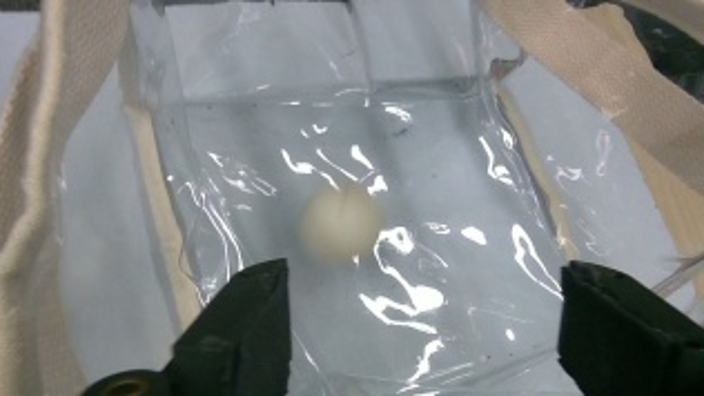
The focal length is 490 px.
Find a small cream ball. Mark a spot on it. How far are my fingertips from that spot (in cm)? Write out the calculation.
Where the fingertips would meet: pixel (425, 294), depth ≈ 11.2 cm
Small cream ball: pixel (341, 223), depth ≈ 29.0 cm
Ahead = object depth - fingertip depth = 29.0 - 11.2 = 17.8 cm
Right of the fingertips ≈ -3.6 cm
Down from the fingertips ≈ -3.2 cm
Straight-line distance = sqrt(ahead^2 + right^2 + down^2) = sqrt(17.8^2 + (-3.6)^2 + (-3.2)^2) = 18.4 cm
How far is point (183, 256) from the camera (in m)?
0.26
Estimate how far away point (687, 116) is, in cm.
18.5
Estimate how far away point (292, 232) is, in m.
0.28
